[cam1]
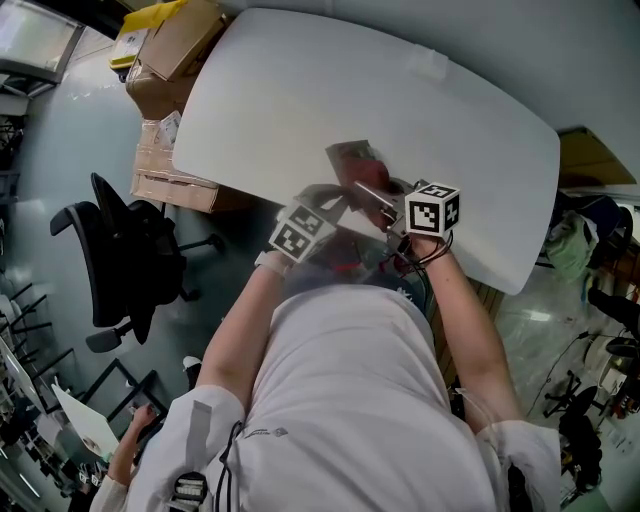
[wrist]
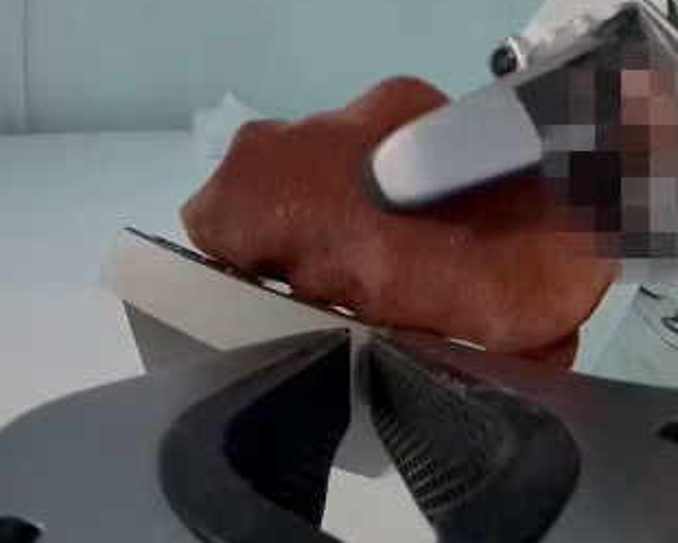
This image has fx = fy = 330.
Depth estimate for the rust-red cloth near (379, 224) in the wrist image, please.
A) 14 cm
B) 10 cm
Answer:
B)
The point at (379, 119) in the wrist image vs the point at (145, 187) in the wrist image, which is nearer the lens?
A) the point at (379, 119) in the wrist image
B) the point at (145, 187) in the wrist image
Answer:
A)
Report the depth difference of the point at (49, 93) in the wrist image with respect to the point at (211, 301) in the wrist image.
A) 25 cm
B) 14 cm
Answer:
A)
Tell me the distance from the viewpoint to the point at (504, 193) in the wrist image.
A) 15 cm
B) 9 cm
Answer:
B)
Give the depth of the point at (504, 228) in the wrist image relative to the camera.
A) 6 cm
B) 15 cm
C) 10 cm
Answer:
C)
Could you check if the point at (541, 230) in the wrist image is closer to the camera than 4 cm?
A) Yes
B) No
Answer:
B)
